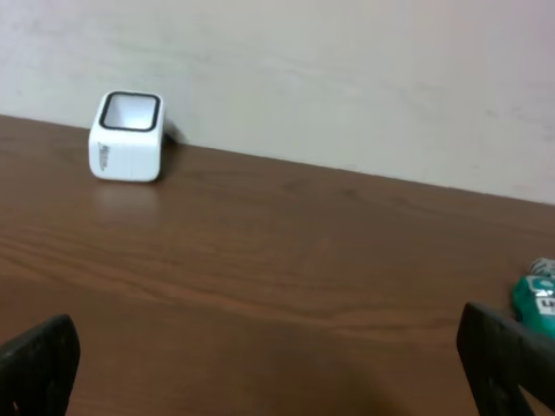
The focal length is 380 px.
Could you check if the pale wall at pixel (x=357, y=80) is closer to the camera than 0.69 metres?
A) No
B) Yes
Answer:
B
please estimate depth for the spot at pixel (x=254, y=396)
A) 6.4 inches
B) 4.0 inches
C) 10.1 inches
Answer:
C
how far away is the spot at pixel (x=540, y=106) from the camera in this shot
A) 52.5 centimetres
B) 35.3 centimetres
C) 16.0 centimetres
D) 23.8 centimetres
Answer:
A
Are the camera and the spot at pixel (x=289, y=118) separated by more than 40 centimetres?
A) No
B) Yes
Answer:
B
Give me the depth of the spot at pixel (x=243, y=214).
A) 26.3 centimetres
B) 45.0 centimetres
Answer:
B
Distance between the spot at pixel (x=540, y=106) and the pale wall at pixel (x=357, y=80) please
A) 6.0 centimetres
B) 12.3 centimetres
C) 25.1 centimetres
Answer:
C
